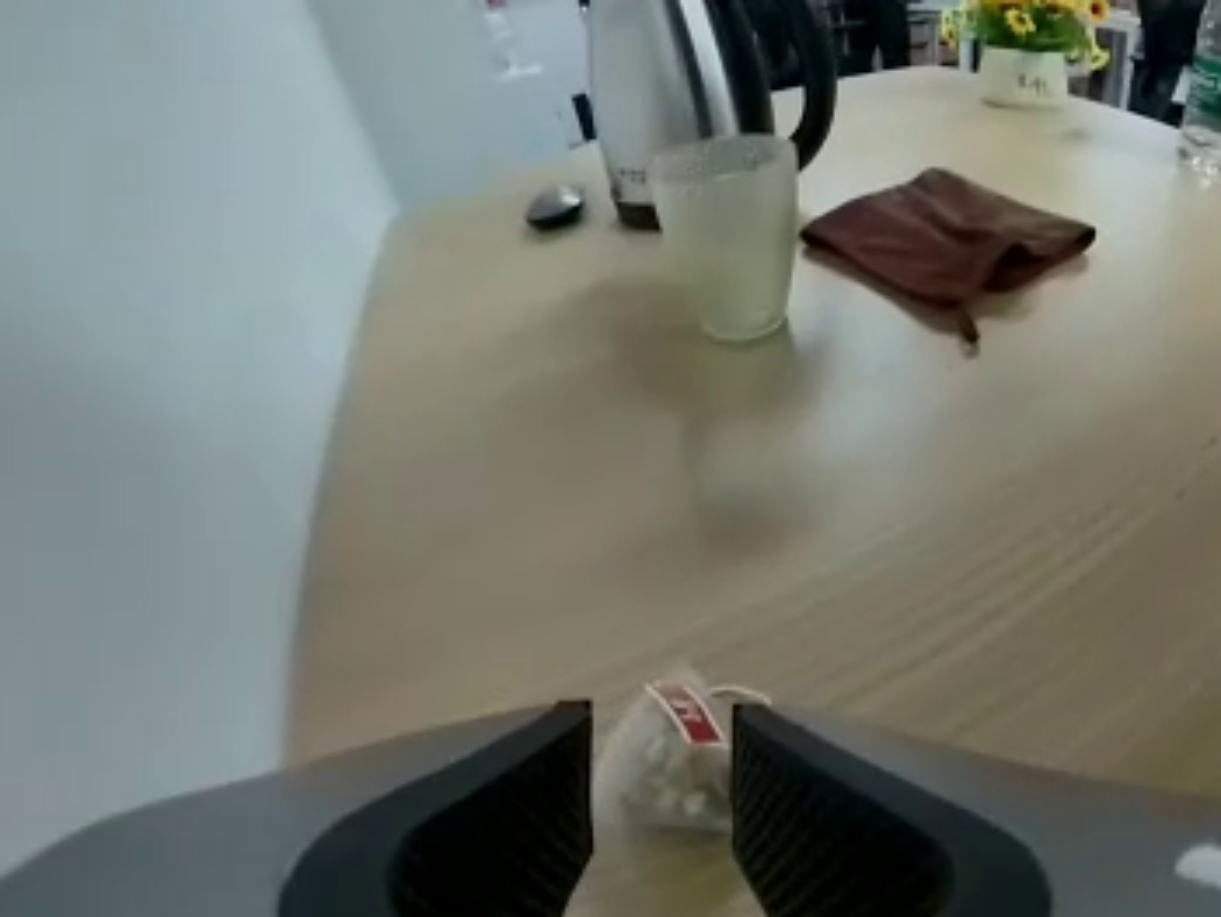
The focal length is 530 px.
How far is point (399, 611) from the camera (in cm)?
21.2
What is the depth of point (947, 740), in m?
0.133
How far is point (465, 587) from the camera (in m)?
0.214
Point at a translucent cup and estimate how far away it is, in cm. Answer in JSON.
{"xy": [723, 235], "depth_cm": 25.4}
